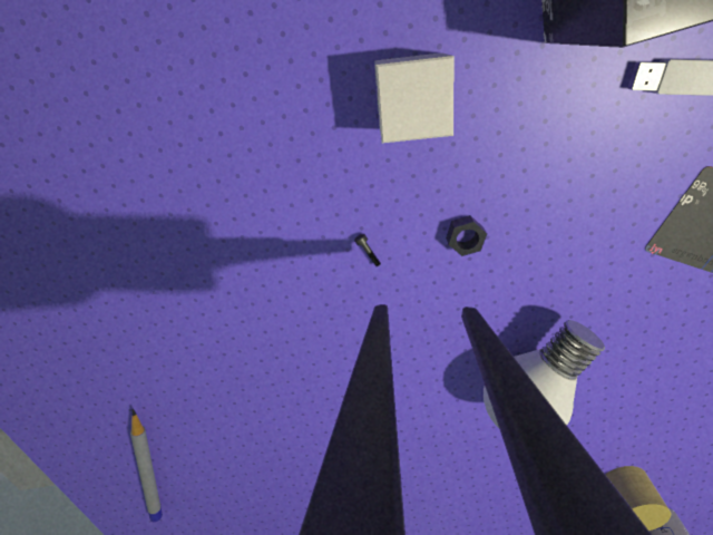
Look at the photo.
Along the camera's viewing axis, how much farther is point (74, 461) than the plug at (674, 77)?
6.3 inches
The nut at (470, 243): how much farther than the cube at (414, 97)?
2.5 inches
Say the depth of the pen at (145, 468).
13.5 inches
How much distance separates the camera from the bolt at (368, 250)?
9.7 inches
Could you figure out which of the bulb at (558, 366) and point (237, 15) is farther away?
the bulb at (558, 366)
